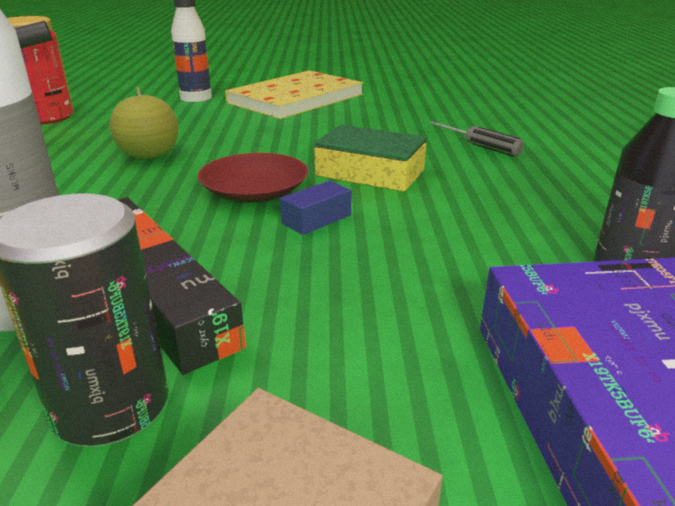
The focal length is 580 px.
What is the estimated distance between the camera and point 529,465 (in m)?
0.301

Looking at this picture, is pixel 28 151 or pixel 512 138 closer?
pixel 28 151

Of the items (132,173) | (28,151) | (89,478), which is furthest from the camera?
(132,173)

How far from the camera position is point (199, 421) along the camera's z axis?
12.85 inches

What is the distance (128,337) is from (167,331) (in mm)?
68

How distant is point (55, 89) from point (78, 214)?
601 mm

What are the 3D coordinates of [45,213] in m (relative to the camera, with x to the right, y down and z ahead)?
(-0.142, -0.019, 0.281)

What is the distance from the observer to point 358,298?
0.433 m

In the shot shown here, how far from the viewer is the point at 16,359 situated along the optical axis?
0.373m

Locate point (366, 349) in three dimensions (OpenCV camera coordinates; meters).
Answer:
(0.019, 0.064, 0.382)

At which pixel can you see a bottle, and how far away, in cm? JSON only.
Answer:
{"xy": [190, 51], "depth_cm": 86.1}

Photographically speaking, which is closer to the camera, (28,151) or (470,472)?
(470,472)

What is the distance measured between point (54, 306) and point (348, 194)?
321 mm

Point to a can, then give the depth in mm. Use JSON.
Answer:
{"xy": [82, 314], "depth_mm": 266}

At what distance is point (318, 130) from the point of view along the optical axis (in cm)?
77.6

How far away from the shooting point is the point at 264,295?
0.436 m

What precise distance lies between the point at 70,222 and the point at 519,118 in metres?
0.693

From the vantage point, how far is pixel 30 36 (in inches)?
25.45

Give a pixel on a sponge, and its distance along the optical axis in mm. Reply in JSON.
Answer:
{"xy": [370, 157], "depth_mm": 599}

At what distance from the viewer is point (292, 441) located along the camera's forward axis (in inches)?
9.26
